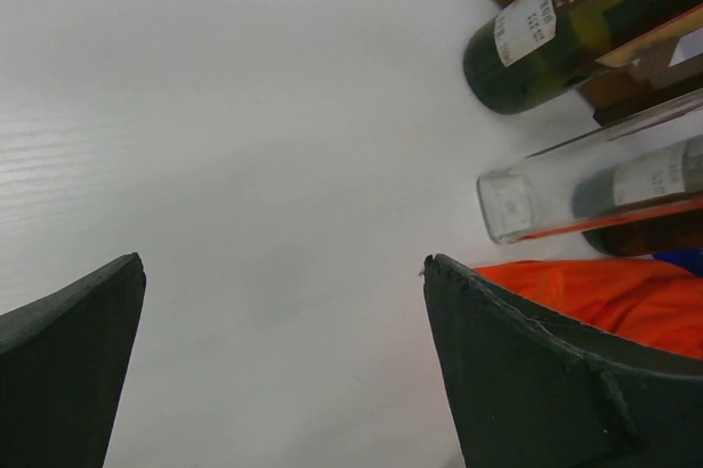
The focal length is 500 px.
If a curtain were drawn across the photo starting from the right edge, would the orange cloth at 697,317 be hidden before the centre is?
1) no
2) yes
2
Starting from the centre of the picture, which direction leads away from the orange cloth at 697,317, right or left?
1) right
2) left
2
